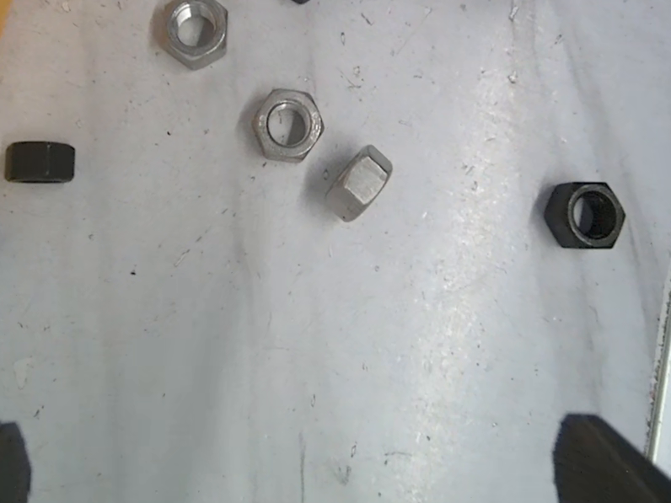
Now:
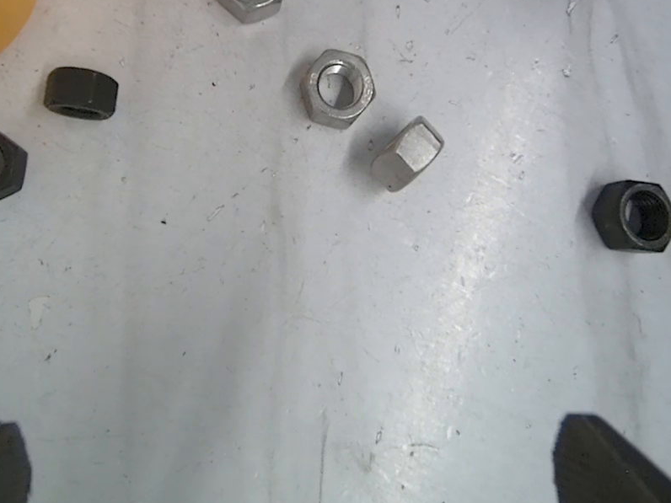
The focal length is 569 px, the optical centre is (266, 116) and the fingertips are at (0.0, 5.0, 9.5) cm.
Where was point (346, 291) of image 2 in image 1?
[312, 318]
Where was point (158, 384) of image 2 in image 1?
[142, 426]
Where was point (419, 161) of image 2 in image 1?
[367, 193]
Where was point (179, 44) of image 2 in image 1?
[131, 98]
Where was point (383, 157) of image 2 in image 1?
[335, 190]
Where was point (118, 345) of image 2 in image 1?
[101, 394]
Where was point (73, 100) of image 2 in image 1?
[31, 174]
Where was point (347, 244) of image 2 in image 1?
[310, 273]
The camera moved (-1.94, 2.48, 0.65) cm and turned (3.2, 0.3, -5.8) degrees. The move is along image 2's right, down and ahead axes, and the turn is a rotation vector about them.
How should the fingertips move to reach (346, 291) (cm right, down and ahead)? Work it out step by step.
In image 1: (312, 318)
Lens distortion: small
Corrected for the turn = (312, 318) rotated by (-3.2, -0.3, 5.8) degrees = (287, 358)
Parallax in y = 358 - 291 = 67 px
Pixels from centre = 358 - 116 = 242 px
Depth = (focal length * move down - pixels from centre * move ahead) / parallax = (569 * 2.48 - 242 * 0.65) / 67 = (1411.12 - 157.3) / 67 = 1253.82 / 67 = 18.7 cm
Right of the camera ≈ 2.6 cm
Down from the camera ≈ 5.4 cm
From the fingertips = (right, down, depth) - fingertips = (2.6, 5.4, 18.7) - (0.0, 5.0, 9.5) = (2.6, 0.4, 9.2) cm
Between the fingers? no
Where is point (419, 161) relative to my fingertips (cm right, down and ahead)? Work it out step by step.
In image 1: (367, 193)
Lens distortion: small
Corrected for the turn = (367, 193) rotated by (-3.2, -0.3, 5.8) degrees = (355, 235)
Parallax in y = 235 - 161 = 74 px
Pixels from centre = 235 - 116 = 119 px
Depth = (focal length * move down - pixels from centre * move ahead) / parallax = (569 * 2.48 - 119 * 0.65) / 74 = (1411.12 - 77.35) / 74 = 1333.77 / 74 = 18.0 cm
Right of the camera = (x - centre x) * depth / focal length = (419 - 266) * 18.0 / 569 = 4.8 cm
Down from the camera = (y - centre y) * depth / focal length = (161 - 116) * 18.0 / 569 = 1.4 cm
From the fingertips = (right, down, depth) - fingertips = (4.8, 1.4, 18.0) - (0.0, 5.0, 9.5) = (4.8, -3.6, 8.5) cm
Between the fingers? no
